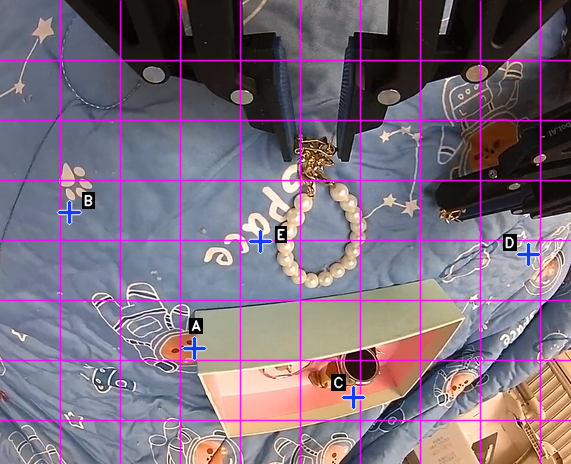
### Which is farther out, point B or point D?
point D

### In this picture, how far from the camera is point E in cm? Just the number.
16.3

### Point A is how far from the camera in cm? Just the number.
21.1

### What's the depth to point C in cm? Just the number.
27.4

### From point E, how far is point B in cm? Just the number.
11.1

